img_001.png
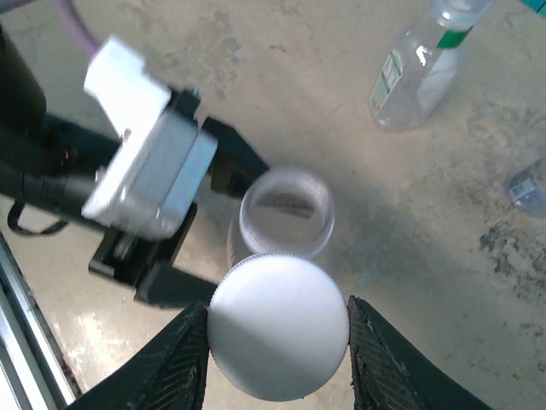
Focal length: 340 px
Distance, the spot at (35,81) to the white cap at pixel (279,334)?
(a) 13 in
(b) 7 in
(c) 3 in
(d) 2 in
(b) 7 in
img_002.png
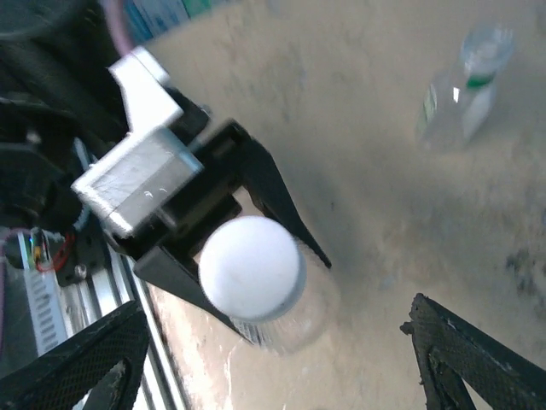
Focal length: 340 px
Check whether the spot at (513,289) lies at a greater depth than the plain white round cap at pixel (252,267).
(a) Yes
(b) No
(a) Yes
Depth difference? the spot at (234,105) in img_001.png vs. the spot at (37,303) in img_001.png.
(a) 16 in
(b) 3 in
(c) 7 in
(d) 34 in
(b) 3 in
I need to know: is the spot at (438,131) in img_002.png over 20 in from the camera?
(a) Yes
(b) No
(b) No
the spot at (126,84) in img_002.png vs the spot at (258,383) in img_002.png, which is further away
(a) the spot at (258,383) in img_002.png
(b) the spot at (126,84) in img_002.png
(a) the spot at (258,383) in img_002.png
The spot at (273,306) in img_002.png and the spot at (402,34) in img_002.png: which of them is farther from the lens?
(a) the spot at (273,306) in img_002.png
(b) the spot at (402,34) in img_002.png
(b) the spot at (402,34) in img_002.png
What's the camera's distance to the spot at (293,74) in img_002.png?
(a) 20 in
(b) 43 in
(a) 20 in
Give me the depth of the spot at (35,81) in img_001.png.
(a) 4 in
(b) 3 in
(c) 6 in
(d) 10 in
(c) 6 in
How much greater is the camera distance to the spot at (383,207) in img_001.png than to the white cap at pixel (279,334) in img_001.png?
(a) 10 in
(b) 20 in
(a) 10 in
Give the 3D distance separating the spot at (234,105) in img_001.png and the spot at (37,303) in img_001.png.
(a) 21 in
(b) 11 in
(b) 11 in
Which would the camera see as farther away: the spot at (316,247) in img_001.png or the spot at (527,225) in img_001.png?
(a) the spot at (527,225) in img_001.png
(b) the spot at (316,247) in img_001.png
(a) the spot at (527,225) in img_001.png
